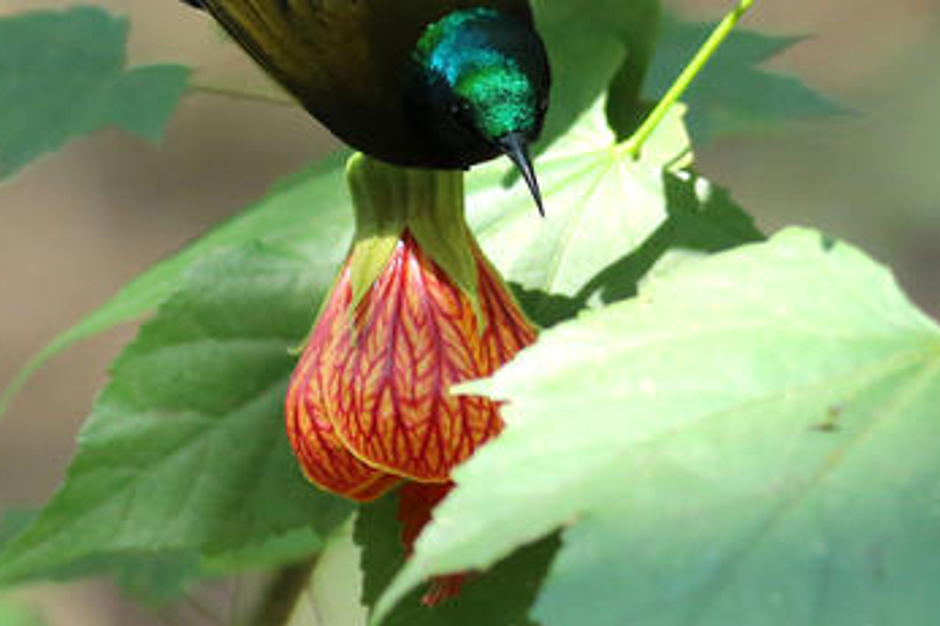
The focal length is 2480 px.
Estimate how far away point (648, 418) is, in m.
0.302
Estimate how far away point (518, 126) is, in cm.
31.4
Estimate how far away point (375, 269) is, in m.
0.324
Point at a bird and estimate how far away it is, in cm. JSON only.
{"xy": [326, 6], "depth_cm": 31.9}
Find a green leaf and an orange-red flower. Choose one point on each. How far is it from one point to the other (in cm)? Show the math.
Green leaf: at (190, 426), depth ≈ 35.4 cm
Orange-red flower: at (404, 348), depth ≈ 31.4 cm
Offset across the image ≈ 3.4 cm
Depth offset = 35.4 - 31.4 = 4.0 cm
Straight-line distance = √(offset across the image² + depth offset²) = √(3.4² + 4.0²) = 5.2 cm
